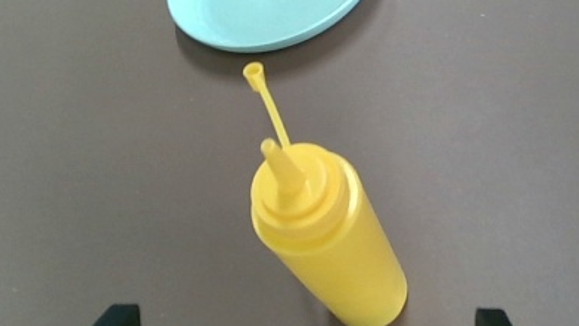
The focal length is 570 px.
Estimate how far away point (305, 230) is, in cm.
21.9
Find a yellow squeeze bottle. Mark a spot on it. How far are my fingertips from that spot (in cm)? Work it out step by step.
Where the fingertips would meet: at (314, 321), depth ≈ 16.4 cm
Yellow squeeze bottle: at (313, 213), depth ≈ 21.9 cm
Ahead = object depth − fingertip depth = 21.9 − 16.4 = 5.5 cm
Right of the fingertips ≈ -0.4 cm
Down from the fingertips ≈ -2.1 cm
Straight-line distance = √(ahead² + right² + down²) = √(5.5² + (-0.4)² + (-2.1)²) = 5.9 cm
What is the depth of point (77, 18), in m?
0.57
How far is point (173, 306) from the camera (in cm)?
37.1
